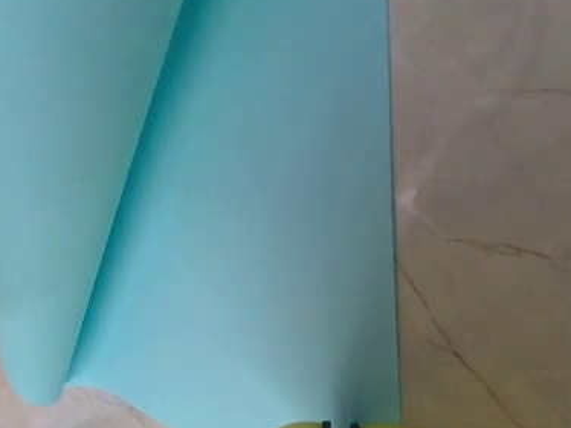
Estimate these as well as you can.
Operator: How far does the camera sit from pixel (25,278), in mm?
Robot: Around 108 millimeters.
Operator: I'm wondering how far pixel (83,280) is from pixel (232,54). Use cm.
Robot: Around 5.7 centimeters.
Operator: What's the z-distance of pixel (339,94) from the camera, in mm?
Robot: Around 68 millimeters.
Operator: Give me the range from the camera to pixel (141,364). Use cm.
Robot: Around 13.0 centimeters.
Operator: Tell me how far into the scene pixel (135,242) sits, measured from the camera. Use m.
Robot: Around 0.110 meters.
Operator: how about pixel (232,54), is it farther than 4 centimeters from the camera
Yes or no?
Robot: Yes.
